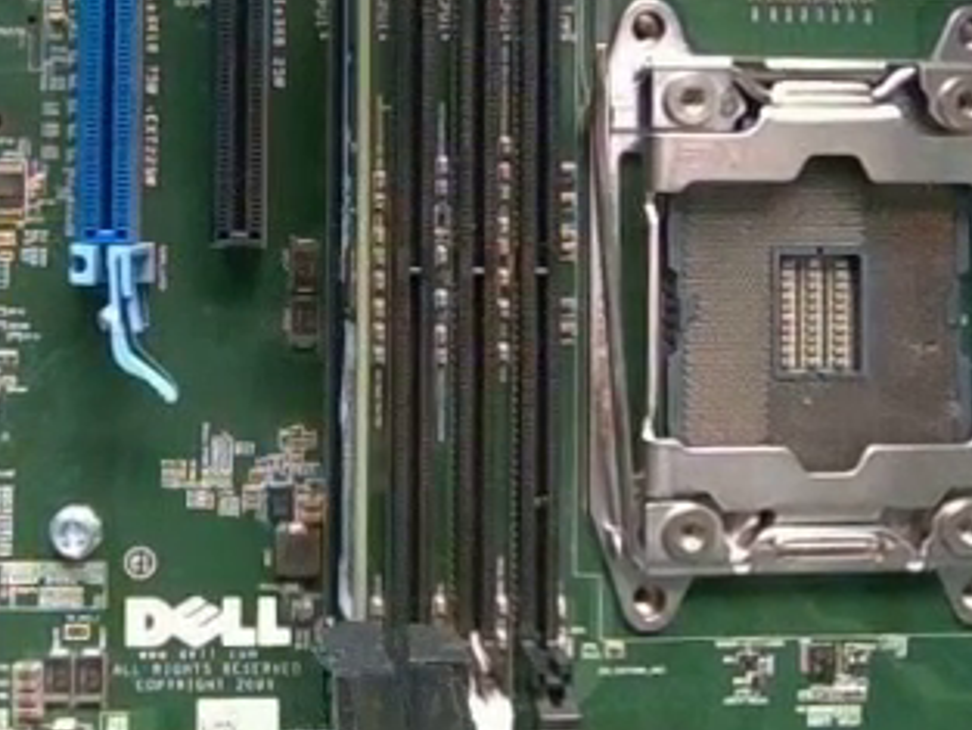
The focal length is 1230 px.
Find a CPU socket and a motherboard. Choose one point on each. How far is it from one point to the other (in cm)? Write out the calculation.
CPU socket: at (827, 377), depth: about 20.2 cm
Motherboard: at (181, 76), depth: about 20.1 cm
Difference across the image: about 11.8 cm
Depth difference = 20.2 - 20.1 = 0.1 cm
Total distance = sqrt(difference across the image^2 + depth difference^2) = sqrt(11.8^2 + 0.1^2) = 11.8 cm
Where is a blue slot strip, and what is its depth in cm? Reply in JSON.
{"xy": [110, 256], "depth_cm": 18.4}
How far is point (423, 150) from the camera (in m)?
0.20
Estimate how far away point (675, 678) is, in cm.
20.2
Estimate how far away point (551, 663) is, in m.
0.19
